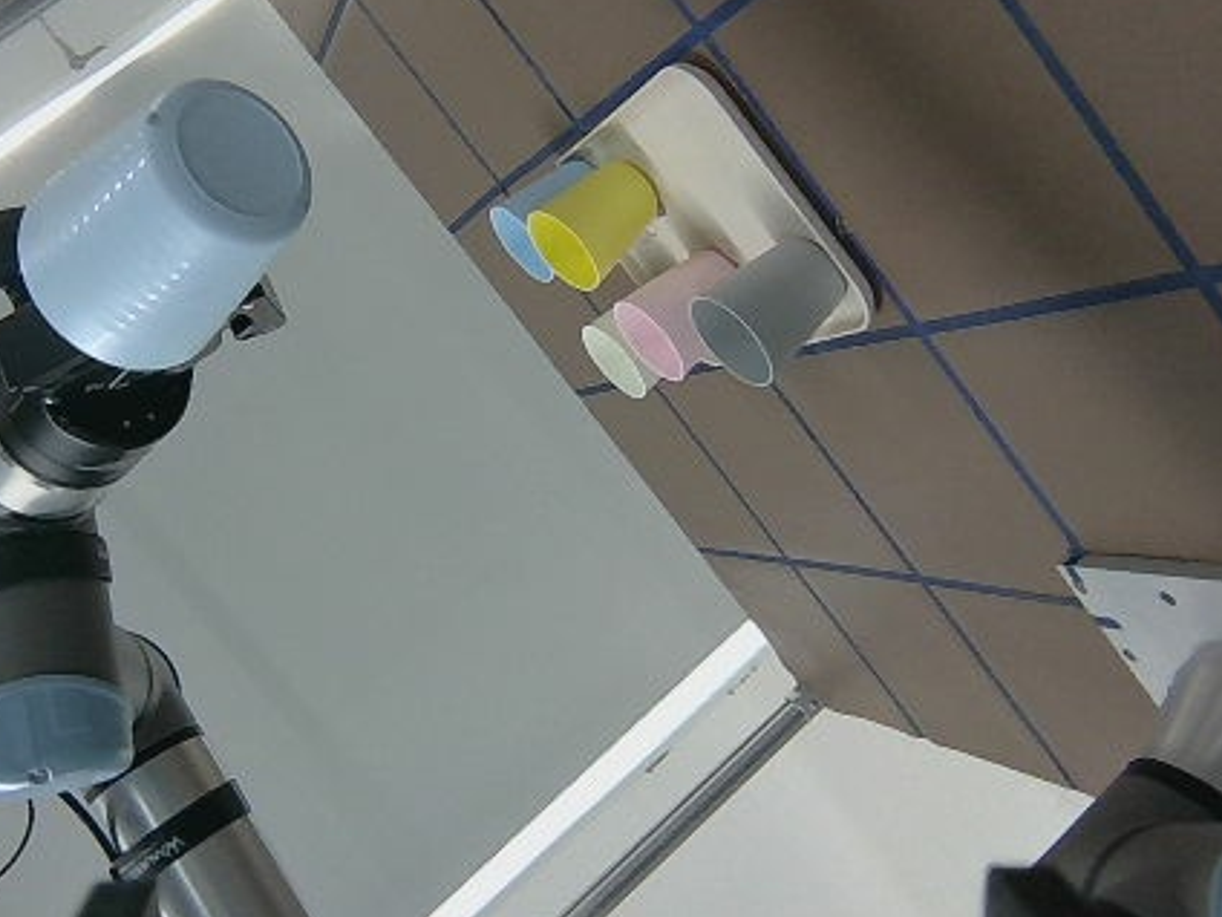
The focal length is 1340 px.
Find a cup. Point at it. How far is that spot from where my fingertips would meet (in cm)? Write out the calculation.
Where the fingertips would meet: pixel (565, 904), depth ≈ 16.0 cm
Cup: pixel (779, 298), depth ≈ 87.6 cm
Ahead = object depth − fingertip depth = 87.6 − 16.0 = 71.6 cm
Right of the fingertips ≈ 19.2 cm
Down from the fingertips ≈ -13.8 cm
Straight-line distance = √(ahead² + right² + down²) = √(71.6² + 19.2² + (-13.8)²) = 75.4 cm
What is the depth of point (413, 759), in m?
2.71
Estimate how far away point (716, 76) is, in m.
0.86
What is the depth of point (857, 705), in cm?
150.0
